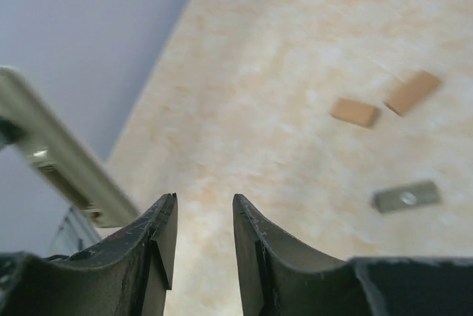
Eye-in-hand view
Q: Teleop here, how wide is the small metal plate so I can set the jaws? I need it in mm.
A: About 23 mm
